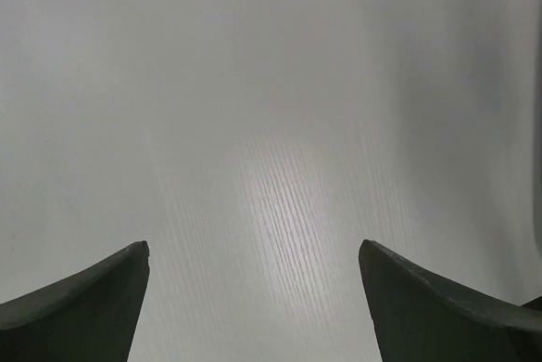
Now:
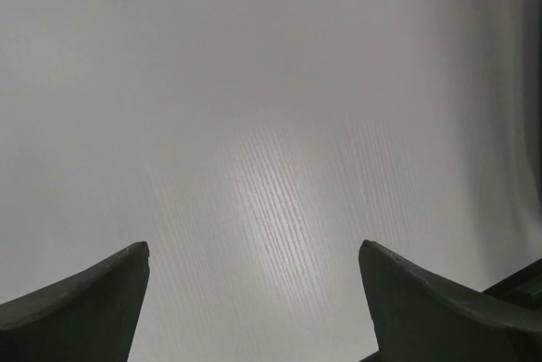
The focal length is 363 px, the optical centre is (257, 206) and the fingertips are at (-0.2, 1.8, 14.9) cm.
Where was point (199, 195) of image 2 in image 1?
[215, 209]
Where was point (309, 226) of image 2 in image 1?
[321, 245]
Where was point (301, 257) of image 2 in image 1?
[311, 275]
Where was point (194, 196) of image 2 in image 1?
[209, 209]
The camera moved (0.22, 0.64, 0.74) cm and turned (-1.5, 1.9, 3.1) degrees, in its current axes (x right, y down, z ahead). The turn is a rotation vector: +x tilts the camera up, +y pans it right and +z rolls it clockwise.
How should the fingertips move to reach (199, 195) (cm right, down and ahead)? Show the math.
In image 1: (215, 209)
Lens distortion: small
Without the rotation = (215, 209) rotated by (1.5, -1.9, -3.1) degrees = (203, 202)
Shift in y = 202 − 195 = 7 px, too small to triangulate
Estimated depth ≈ 29.5 cm
Right of the camera = (x − centre x) × depth ÷ focal length = (199 − 257) × 29.5 ÷ 363 = -4.7 cm
Down from the camera = (y − centre y) × depth ÷ focal length = (195 − 206) × 29.5 ÷ 363 = -0.9 cm
From the fingertips = (right, down, depth) − fingertips = (-4.7, -0.9, 29.5) − (-0.2, 1.8, 14.9) = (-4.5, -2.7, 14.6) cm
Between the fingers? no
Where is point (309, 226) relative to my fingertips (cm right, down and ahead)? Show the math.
In image 1: (321, 245)
Lens distortion: small
Without the rotation = (321, 245) rotated by (1.5, -1.9, -3.1) degrees = (310, 232)
Shift in y = 232 − 226 = 6 px, too small to triangulate
Estimated depth ≈ 33.1 cm
Right of the camera = (x − centre x) × depth ÷ focal length = (309 − 257) × 33.1 ÷ 363 = 4.7 cm
Down from the camera = (y − centre y) × depth ÷ focal length = (226 − 206) × 33.1 ÷ 363 = 1.8 cm
From the fingertips = (right, down, depth) − fingertips = (4.7, 1.8, 33.1) − (-0.2, 1.8, 14.9) = (4.9, 0.0, 18.2) cm
Between the fingers? no
